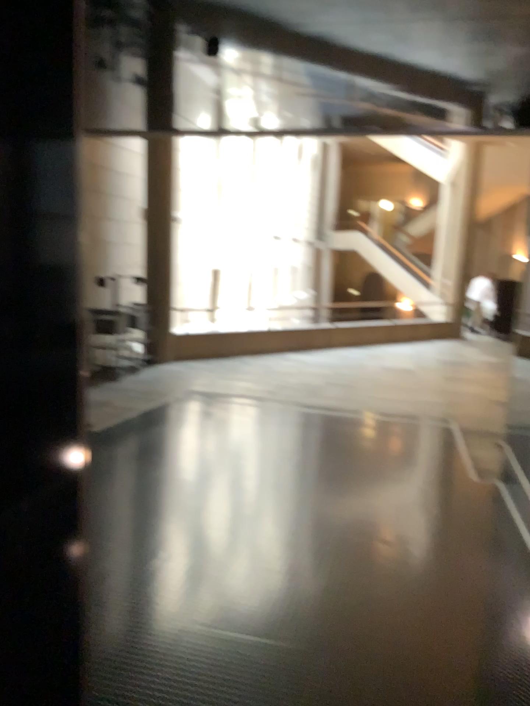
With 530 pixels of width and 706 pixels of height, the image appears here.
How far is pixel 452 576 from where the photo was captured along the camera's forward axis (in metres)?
3.27

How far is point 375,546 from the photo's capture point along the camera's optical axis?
359 cm

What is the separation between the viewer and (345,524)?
390 centimetres

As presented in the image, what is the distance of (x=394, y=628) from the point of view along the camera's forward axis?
2707 mm

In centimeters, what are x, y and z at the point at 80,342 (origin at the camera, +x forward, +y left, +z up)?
(112, 35, 2)

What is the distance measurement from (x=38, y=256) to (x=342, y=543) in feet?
9.95

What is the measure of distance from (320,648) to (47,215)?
86.3 inches

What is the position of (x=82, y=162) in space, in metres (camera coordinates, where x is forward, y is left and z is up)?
(1.10, 0.34, 0.35)

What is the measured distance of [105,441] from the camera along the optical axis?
1229 mm

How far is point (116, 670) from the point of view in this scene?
2.28 metres

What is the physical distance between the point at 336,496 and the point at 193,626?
1.93 meters

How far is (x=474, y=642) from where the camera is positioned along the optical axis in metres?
2.65

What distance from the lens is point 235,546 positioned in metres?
3.50

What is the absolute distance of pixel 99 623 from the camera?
8.34ft

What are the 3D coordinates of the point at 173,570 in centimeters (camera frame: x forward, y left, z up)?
(310, 48, -114)
